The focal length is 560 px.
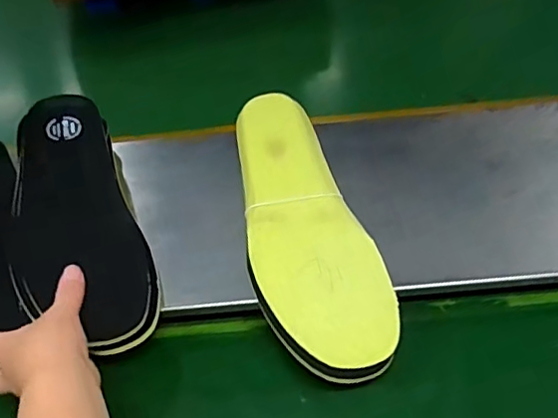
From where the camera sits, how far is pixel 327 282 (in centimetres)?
46.6

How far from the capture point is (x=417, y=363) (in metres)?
0.443

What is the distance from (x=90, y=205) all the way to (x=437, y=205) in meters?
0.353

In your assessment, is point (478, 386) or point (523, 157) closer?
point (478, 386)

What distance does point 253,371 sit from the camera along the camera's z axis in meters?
0.455

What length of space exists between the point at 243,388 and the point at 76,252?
0.595ft

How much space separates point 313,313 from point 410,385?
90mm

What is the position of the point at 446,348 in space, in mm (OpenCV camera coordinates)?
(133, 112, 453)

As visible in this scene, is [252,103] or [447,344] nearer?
[447,344]

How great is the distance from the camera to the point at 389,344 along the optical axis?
0.435 meters

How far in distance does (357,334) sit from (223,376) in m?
0.112

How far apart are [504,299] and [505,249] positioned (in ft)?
0.263

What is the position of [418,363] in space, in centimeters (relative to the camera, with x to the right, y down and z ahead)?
(10.9, 12.1, 44.3)

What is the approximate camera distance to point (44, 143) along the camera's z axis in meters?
0.556

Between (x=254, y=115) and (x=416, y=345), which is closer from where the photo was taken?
(x=416, y=345)

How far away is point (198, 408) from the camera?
16.88 inches

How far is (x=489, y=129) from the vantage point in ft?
2.049

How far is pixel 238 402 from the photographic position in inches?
17.11

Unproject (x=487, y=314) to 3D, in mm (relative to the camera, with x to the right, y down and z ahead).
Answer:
(175, 89, 479)

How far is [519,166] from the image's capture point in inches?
23.68

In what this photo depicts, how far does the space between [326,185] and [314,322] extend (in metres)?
0.148
